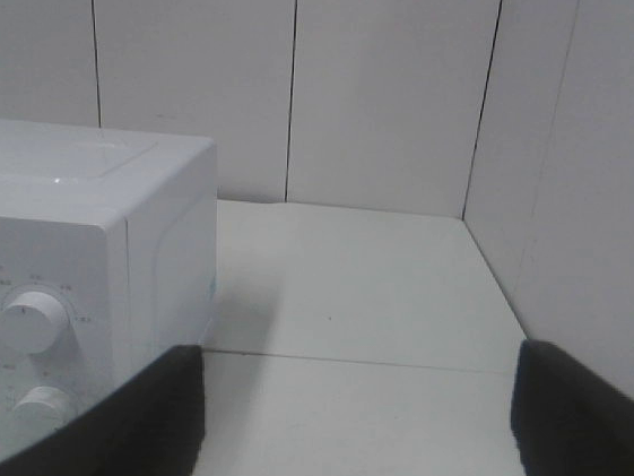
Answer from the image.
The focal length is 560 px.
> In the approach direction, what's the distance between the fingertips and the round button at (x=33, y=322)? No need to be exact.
217 mm
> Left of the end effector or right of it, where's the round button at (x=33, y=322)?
left
